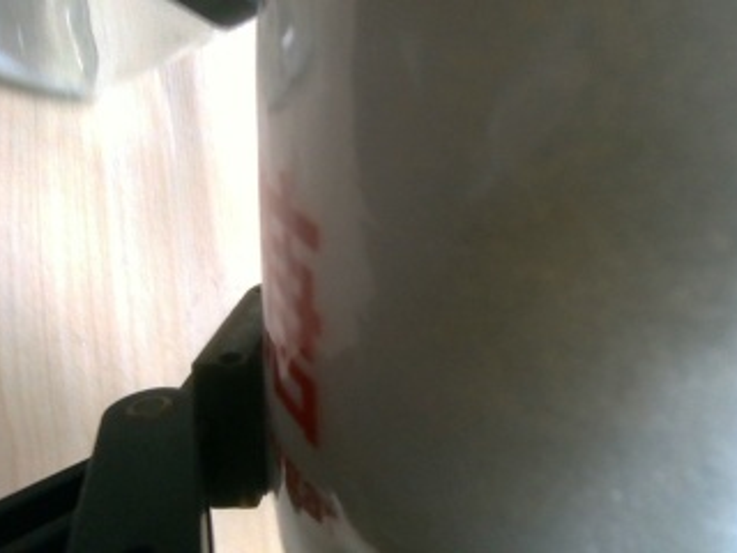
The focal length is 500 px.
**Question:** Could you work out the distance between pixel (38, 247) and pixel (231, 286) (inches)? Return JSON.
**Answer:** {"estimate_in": 3.1}

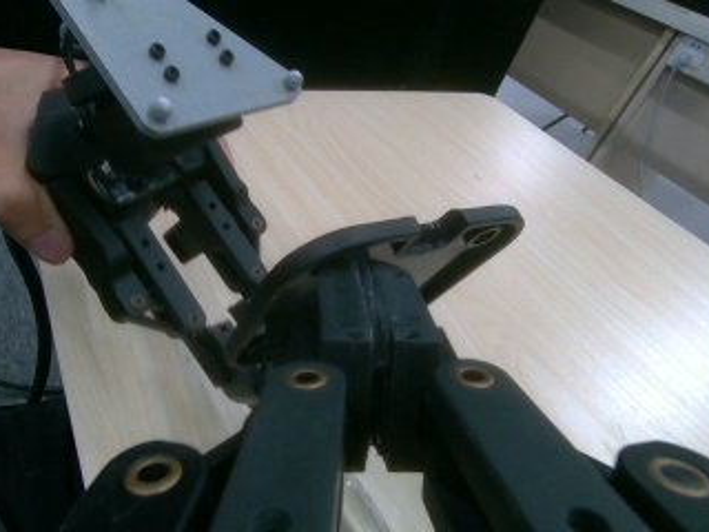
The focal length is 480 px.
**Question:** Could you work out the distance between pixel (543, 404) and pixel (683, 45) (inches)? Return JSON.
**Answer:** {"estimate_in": 58.2}

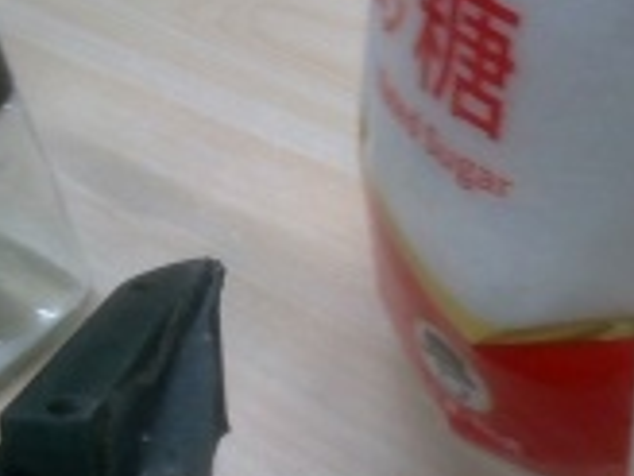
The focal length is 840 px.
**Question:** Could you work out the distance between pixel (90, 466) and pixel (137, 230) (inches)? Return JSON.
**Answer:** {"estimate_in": 8.0}

